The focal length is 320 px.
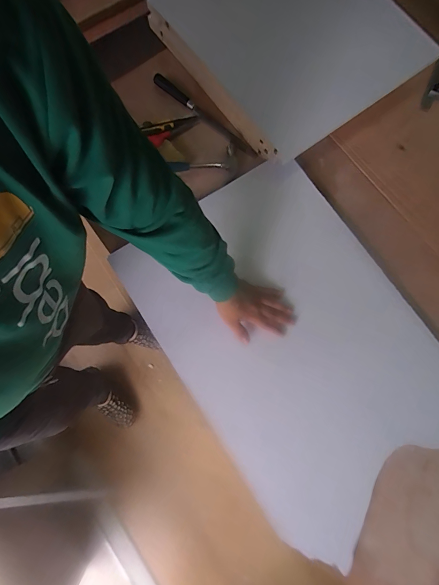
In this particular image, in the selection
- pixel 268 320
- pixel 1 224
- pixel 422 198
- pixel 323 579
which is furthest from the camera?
pixel 323 579

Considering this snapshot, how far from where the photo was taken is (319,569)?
113.6 centimetres

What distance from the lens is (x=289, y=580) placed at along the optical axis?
44.11 inches

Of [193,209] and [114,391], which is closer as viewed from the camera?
[193,209]

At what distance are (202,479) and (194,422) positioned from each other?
0.200 m

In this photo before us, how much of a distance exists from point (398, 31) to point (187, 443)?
1.467 m

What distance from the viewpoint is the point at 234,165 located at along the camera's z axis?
30.44 inches

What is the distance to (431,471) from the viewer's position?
0.634 m

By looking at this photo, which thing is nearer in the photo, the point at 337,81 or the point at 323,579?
the point at 323,579

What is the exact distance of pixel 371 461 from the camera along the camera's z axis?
2.132 feet

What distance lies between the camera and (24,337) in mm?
324

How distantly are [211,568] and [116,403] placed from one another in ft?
2.148

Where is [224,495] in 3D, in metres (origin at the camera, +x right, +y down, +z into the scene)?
(0.019, 0.742, 1.168)

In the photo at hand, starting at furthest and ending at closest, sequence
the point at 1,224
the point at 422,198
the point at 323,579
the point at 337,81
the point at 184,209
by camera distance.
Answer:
the point at 337,81, the point at 323,579, the point at 422,198, the point at 184,209, the point at 1,224

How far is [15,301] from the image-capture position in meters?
0.288

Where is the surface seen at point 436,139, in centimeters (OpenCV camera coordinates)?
(52.9, -37.4, 78.4)

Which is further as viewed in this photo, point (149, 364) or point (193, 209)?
point (149, 364)

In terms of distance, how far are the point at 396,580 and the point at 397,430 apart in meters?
0.272

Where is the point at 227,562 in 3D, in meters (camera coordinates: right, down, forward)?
(0.029, 0.938, 1.114)

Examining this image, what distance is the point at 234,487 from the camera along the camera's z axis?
117.8 cm

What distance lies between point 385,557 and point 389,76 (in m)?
1.330

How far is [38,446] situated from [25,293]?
0.994 metres

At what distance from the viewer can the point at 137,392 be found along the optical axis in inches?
49.31
